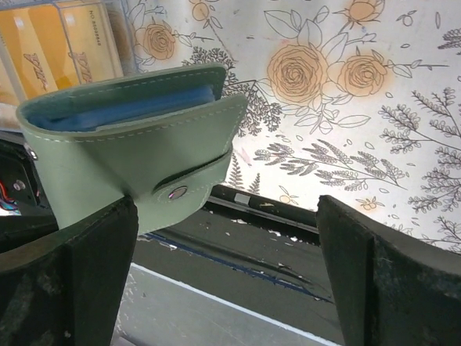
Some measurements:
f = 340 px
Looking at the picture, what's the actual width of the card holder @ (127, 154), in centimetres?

Looks like 7.7 centimetres.

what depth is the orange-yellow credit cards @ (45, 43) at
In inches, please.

The camera is 10.8 inches from the orange-yellow credit cards @ (45, 43).

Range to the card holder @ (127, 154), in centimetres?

The depth is 12.1 centimetres.

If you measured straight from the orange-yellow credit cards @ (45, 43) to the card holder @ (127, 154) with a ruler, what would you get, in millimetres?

Just about 213 millimetres.

